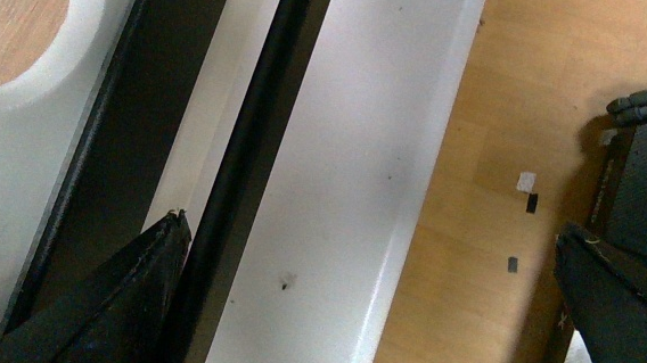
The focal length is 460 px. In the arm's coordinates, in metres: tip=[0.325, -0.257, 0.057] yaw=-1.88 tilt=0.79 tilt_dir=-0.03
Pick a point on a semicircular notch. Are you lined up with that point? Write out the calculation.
Semicircular notch: pixel (23, 116)
Going straight down, the gripper lands at: (412, 225)
Offset right in the image ≈ -0.056 m
Offset up in the image ≈ 0.016 m
Image right, in the arm's axes = (cos(yaw), sin(yaw)) = (cos(-1.88), sin(-1.88)) = (-0.304, -0.953)
Image up, in the arm's axes = (-sin(yaw), cos(yaw)) = (0.953, -0.304)
Move = offset right × image right + offset up × image up = -0.056 × (-0.304, -0.953) + 0.016 × (0.953, -0.304) = (0.032, 0.049) m
New position = tip + move = (0.325, -0.257) + (0.032, 0.049) = (0.357, -0.208) m
Distance to move = √(0.032² + 0.049²) = 0.059 m
Lined up (within 0.02 m)? 0.059 ≥ 0.02, so no
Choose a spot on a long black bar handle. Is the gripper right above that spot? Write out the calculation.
Long black bar handle: pixel (268, 93)
Going straight down, the gripper lands at: (412, 225)
Offset right in the image ≈ -0.017 m
Offset up in the image ≈ 0.024 m
Image right, in the arm's axes = (cos(yaw), sin(yaw)) = (cos(-1.88), sin(-1.88)) = (-0.304, -0.953)
Image up, in the arm's axes = (-sin(yaw), cos(yaw)) = (0.953, -0.304)
Move = offset right × image right + offset up × image up = -0.017 × (-0.304, -0.953) + 0.024 × (0.953, -0.304) = (0.028, 0.009) m
New position = tip + move = (0.325, -0.257) + (0.028, 0.009) = (0.353, -0.248) m
Distance to move = √(0.028² + 0.009²) = 0.029 m
Lined up (within 0.02 m)? 0.029 ≥ 0.02, so no
